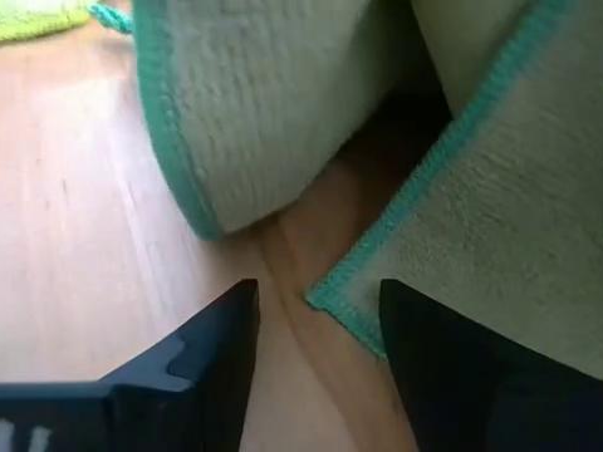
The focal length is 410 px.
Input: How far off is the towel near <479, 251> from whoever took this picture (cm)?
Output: It's about 9.8 centimeters away.
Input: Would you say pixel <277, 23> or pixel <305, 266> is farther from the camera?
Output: Pixel <305, 266>, it's more distant.
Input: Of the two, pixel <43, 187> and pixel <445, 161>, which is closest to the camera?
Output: Pixel <445, 161>, I think.
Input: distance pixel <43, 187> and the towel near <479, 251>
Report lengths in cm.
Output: 11.8 centimeters
